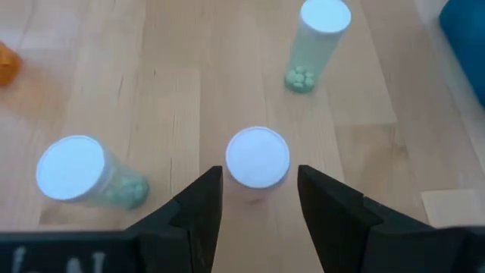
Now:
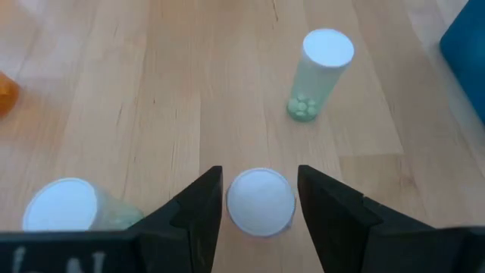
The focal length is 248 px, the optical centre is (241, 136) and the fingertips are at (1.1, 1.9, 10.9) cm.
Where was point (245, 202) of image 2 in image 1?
[242, 160]
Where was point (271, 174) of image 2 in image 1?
[268, 132]
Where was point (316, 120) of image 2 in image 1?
[313, 91]
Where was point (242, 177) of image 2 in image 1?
[240, 135]
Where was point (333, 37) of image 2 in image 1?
[330, 2]
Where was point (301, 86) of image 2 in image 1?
[299, 56]
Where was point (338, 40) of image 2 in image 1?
[335, 4]
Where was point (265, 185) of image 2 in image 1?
[262, 143]
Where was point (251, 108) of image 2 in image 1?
[250, 80]
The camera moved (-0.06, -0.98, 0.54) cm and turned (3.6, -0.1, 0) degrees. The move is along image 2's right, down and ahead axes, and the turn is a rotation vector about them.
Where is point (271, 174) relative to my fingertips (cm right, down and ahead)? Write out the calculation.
Same point in image 1: (268, 132)
Lens distortion: small
With the camera's turn undone = (268, 132) rotated by (-3.6, 0.1, 0) degrees = (268, 148)
Parallax in y = 148 - 174 = -26 px
Pixels from centre = 148 - 136 = 12 px
Depth = (focal length * move down - pixels from centre * move ahead) / parallax = (248 * (-0.98) - 12 * 0.54) / (-26) = (-243.04 - 6.48) / (-26) = -249.52 / (-26) = 9.6 cm
Right of the camera = (x - centre x) * depth / focal length = (271 - 241) * 9.6 / 248 = 1.2 cm
Down from the camera = (y - centre y) * depth / focal length = (174 - 136) * 9.6 / 248 = 1.5 cm
Offset = (right, down, depth) - fingertips = (1.2, 1.5, 9.6) - (1.1, 1.9, 10.9) = (0.1, -0.4, -1.3) cm
Would the fingertips close on that exact spot? yes
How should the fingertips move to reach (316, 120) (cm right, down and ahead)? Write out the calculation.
Same point in image 1: (313, 91)
Lens distortion: small
With the camera's turn undone = (313, 91) rotated by (-3.6, 0.1, 0) degrees = (313, 107)
Parallax in y = 107 - 120 = -13 px
Pixels from centre = 107 - 136 = -29 px
Depth = (focal length * move down - pixels from centre * move ahead) / parallax = (248 * (-0.98) - (-29) * 0.54) / (-13) = (-243.04 - (-15.66)) / (-13) = -227.38 / (-13) = 17.5 cm
Right of the camera = (x - centre x) * depth / focal length = (316 - 241) * 17.5 / 248 = 5.3 cm
Down from the camera = (y - centre y) * depth / focal length = (120 - 136) * 17.5 / 248 = -1.1 cm
Offset = (right, down, depth) - fingertips = (5.3, -1.1, 17.5) - (1.1, 1.9, 10.9) = (4.2, -3.0, 6.6) cm
Would the fingertips close on that exact spot? no
